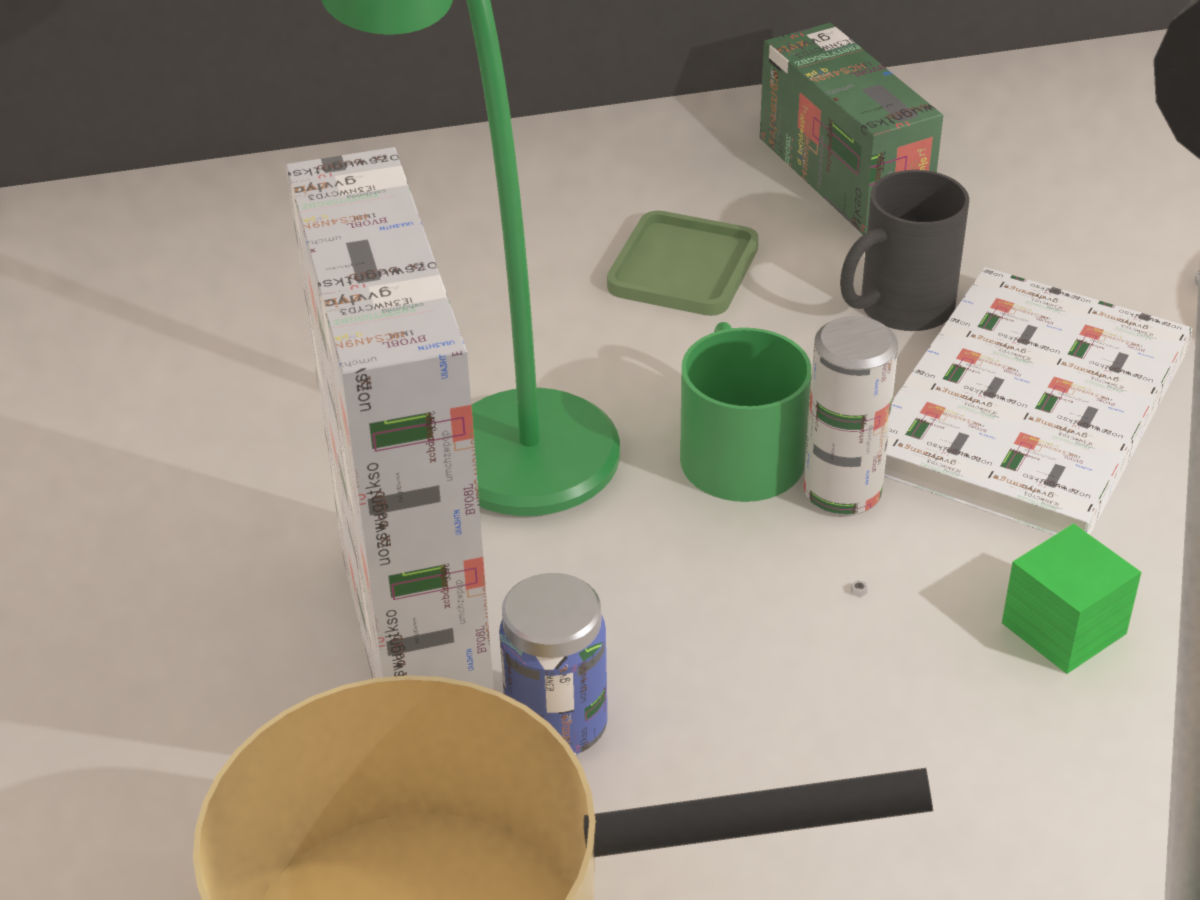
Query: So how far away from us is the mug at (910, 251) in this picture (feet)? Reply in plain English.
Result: Estimated at 4.6 ft.
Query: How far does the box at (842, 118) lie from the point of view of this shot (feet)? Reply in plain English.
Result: Estimated at 4.9 ft.
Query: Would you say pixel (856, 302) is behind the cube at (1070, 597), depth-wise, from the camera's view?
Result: Yes.
